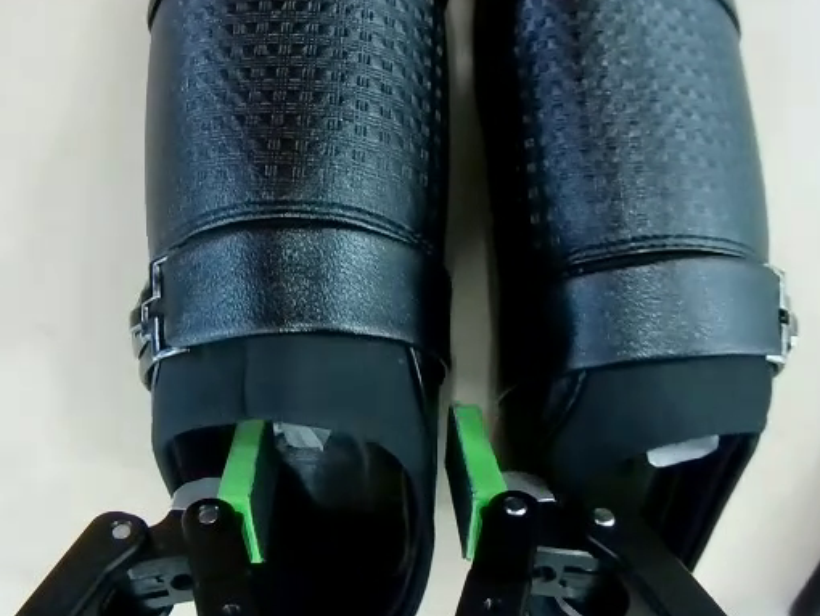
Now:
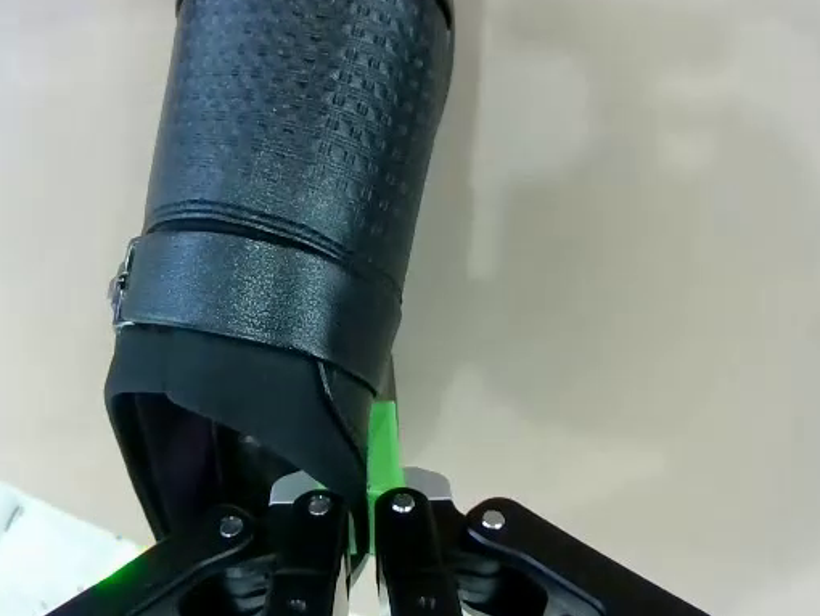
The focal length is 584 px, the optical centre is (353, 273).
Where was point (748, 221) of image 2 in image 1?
hidden
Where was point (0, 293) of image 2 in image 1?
out of view
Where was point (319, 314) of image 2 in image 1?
moved
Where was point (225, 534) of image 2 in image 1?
on the gripper
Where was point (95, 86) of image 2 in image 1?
out of view
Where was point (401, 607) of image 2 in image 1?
on the gripper
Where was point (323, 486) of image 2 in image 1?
on the gripper
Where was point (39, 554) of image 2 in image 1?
out of view
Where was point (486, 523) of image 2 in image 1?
on the gripper
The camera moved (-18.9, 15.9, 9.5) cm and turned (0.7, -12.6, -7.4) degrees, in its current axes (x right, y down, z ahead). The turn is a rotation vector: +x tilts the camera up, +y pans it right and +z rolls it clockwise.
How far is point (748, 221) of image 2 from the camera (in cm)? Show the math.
In image 1: hidden, so can't triangulate
Depth by eye ≈ 17.9 cm
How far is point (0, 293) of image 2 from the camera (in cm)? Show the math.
In image 1: out of view, so can't triangulate
Depth by eye ≈ 31.0 cm
